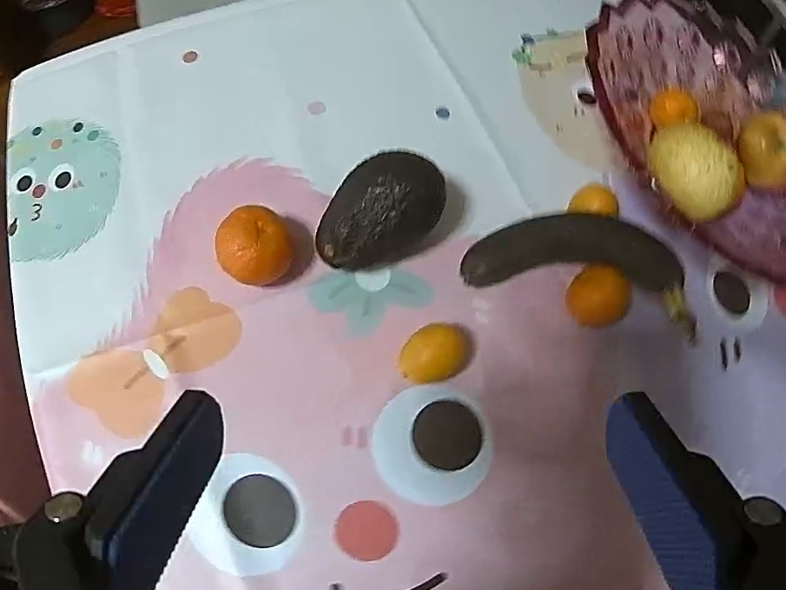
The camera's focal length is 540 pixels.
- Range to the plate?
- Somewhere near 39.5 cm.
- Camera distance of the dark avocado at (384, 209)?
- Depth: 28.2 cm.
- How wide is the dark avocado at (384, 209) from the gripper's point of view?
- About 5.5 cm.
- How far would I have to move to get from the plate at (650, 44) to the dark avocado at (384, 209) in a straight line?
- Close to 28.9 cm.
